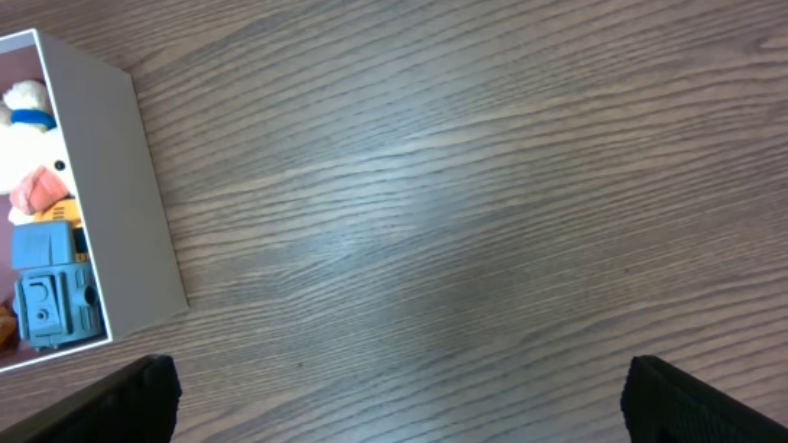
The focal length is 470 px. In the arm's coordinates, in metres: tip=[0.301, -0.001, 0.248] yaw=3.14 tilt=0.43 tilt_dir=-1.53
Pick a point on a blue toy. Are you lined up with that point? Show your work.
Blue toy: pixel (58, 313)
Going straight down, the gripper lands at: (403, 258)
Gap right in the image ≈ -0.217 m
Gap up in the image ≈ -0.029 m
Image right, in the arm's axes = (cos(yaw), sin(yaw)) = (cos(3.14), sin(3.14)) = (-1.000, 0.002)
Image up, in the arm's axes = (-sin(yaw), cos(yaw)) = (-0.002, -1.000)
Move = gap right × image right + gap up × image up = -0.217 × (-1.000, 0.002) + (-0.029) × (-0.002, -1.000) = (0.217, 0.029) m
Goal = tip + move = (0.301, -0.001) + (0.217, 0.029) = (0.518, 0.028) m
Distance to move = √(0.217² + 0.029²) = 0.219 m
Lined up (within 0.02 m)? 0.219 ≥ 0.02, so no
